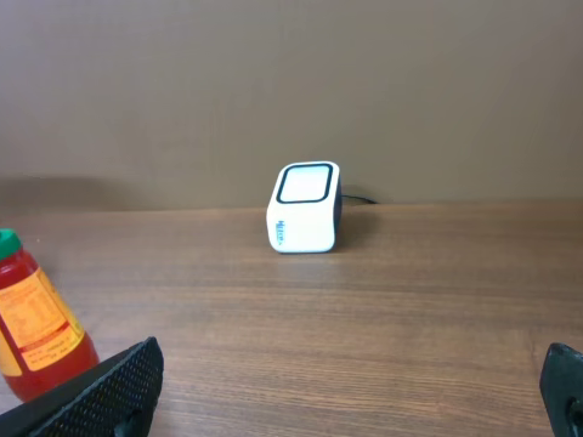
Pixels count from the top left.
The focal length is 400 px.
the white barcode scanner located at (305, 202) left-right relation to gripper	Left
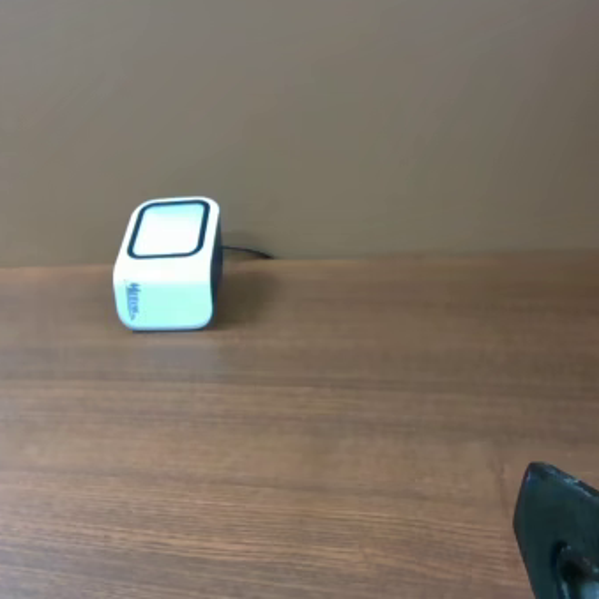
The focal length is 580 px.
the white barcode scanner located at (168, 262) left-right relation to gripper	Left
